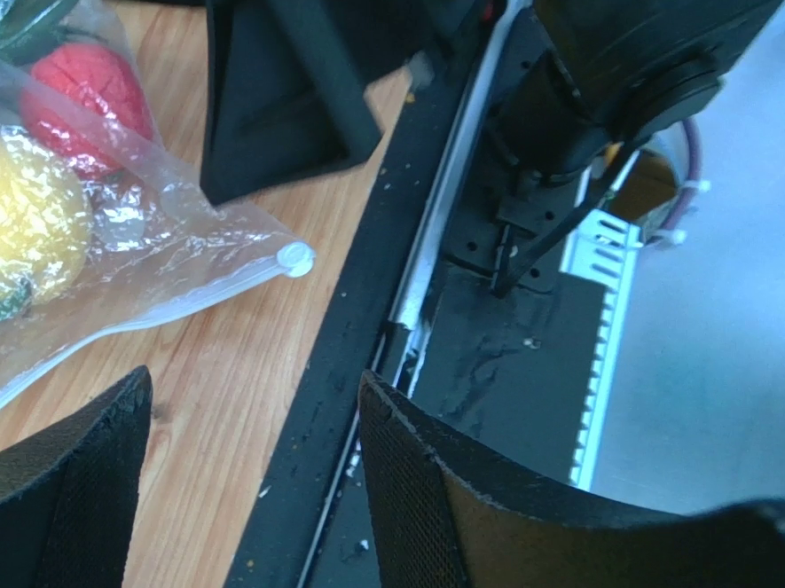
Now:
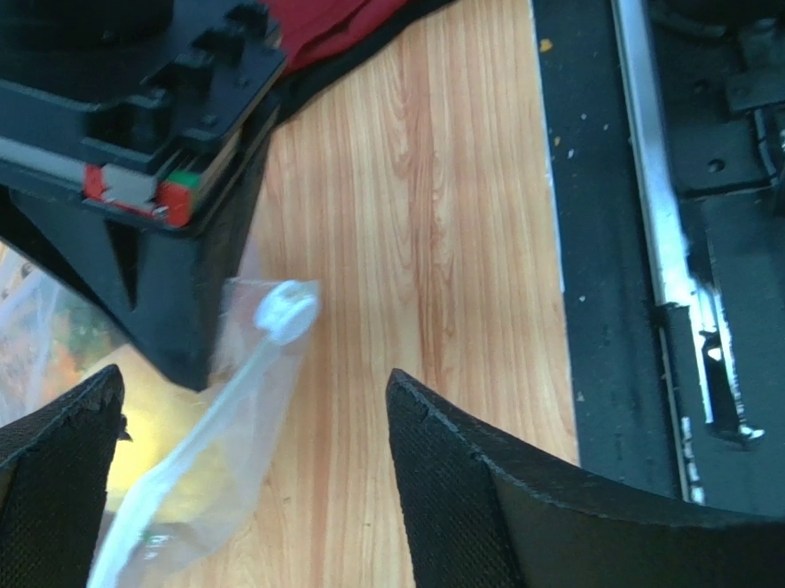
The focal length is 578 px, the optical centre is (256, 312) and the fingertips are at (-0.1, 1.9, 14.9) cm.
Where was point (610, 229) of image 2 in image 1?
[386, 255]
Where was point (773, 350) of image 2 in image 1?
[441, 383]
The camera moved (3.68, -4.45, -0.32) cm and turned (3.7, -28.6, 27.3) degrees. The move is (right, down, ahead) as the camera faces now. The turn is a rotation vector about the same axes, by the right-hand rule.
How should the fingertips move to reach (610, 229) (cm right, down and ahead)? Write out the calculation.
Same point in image 1: (386, 255)
Lens distortion: small
Corrected for the turn = (386, 255) rotated by (-3.7, 28.6, -27.3) degrees = (697, 134)
Shift in y = 134 - 229 = -95 px
Pixels from centre = 134 - 312 = -178 px
Depth = (focal length * move down - pixels from centre * move ahead) / shift = (578 * (-4.45) - (-178) * (-0.32)) / (-95) = (-2572.1 - 56.96) / (-95) = -2629.06 / (-95) = 27.7 cm
Right of the camera: about 17.2 cm
Down from the camera: about -4.0 cm
Offset = (right, down, depth) - fingertips = (17.2, -4.0, 27.7) - (-0.1, 1.9, 14.9) = (17.3, -5.9, 12.8) cm
Would closing now pinch that exact spot? no
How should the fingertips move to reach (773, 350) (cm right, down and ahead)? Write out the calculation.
Same point in image 1: (441, 383)
Lens distortion: small
Corrected for the turn = (441, 383) rotated by (-3.7, 28.6, -27.3) degrees = (882, 238)
Shift in y = 238 - 350 = -112 px
Pixels from centre = 238 - 312 = -74 px
Depth = (focal length * move down - pixels from centre * move ahead) / shift = (578 * (-4.45) - (-74) * (-0.32)) / (-112) = (-2572.1 - 23.68) / (-112) = -2595.78 / (-112) = 23.2 cm
Right of the camera: about 21.1 cm
Down from the camera: about 1.6 cm
Offset = (right, down, depth) - fingertips = (21.1, 1.6, 23.2) - (-0.1, 1.9, 14.9) = (21.2, -0.3, 8.3) cm
Would closing now pinch that exact spot? no
